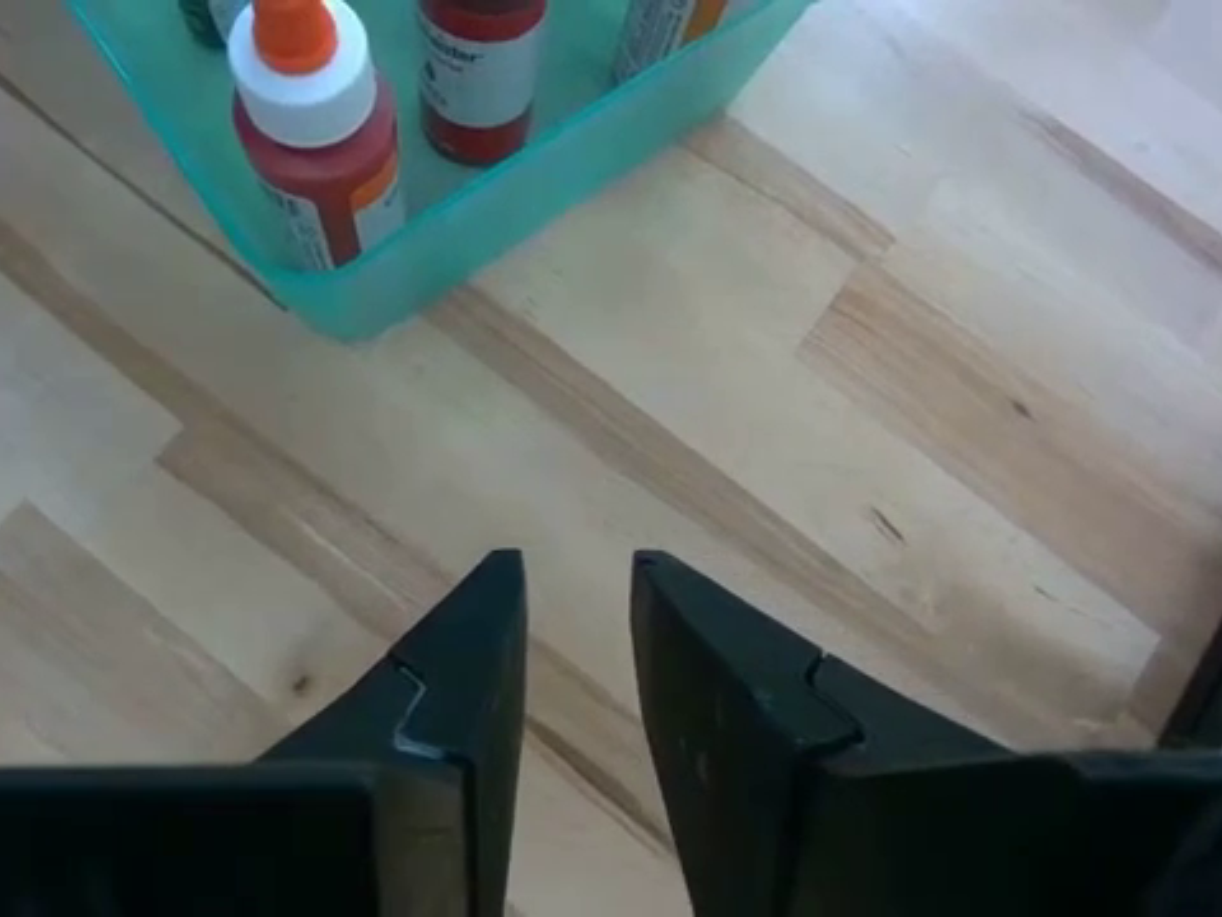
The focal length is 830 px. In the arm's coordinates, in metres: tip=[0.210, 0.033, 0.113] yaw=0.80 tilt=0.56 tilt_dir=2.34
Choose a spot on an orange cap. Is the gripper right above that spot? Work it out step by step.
Orange cap: pixel (296, 49)
Spot straight below the gripper: (545, 614)
Gap right in the image ≈ -0.051 m
Gap up in the image ≈ 0.098 m
Image right, in the arm's axes = (cos(yaw), sin(yaw)) = (cos(0.80), sin(0.80)) = (0.697, 0.717)
Image up, in the arm's axes = (-sin(yaw), cos(yaw)) = (-0.717, 0.697)
Move = gap right × image right + gap up × image up = -0.051 × (0.697, 0.717) + 0.098 × (-0.717, 0.697) = (-0.106, 0.032) m
Target = tip + move = (0.210, 0.033) + (-0.106, 0.032) = (0.104, 0.065) m
Length of the move = √((-0.106)² + 0.032²) = 0.111 m
Lined up (within 0.02 m)? 0.111 ≥ 0.02, so no
